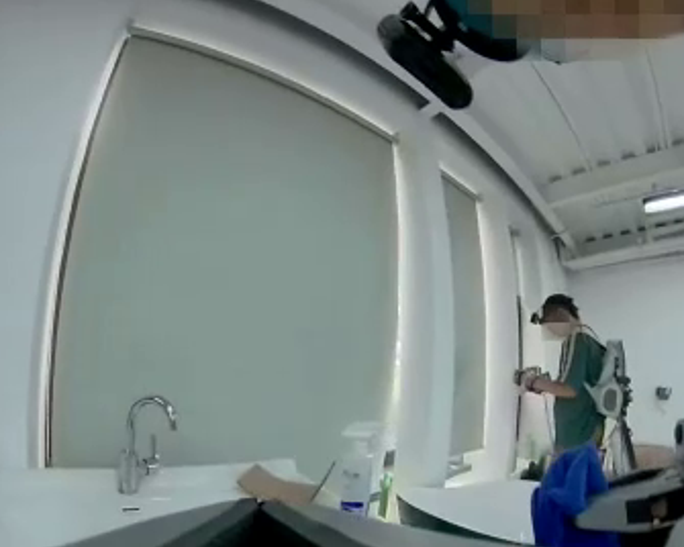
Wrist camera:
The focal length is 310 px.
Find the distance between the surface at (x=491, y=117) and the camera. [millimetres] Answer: It's about 2302 mm away.
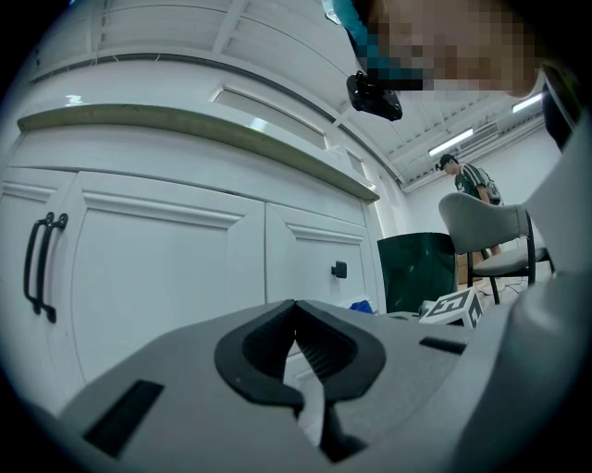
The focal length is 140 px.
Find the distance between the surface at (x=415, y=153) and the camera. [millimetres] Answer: It's about 2434 mm away.
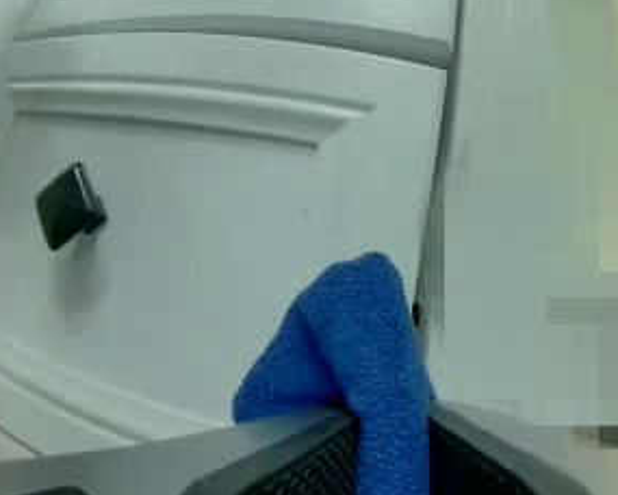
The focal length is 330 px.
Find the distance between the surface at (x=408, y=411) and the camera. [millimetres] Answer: It's about 85 mm away.
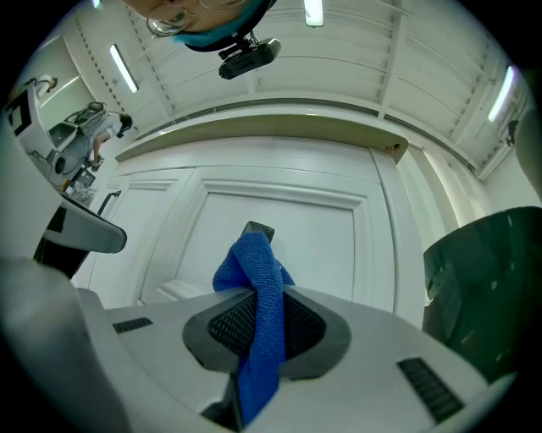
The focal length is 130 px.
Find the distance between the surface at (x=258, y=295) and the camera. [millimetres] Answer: It's about 87 mm away.
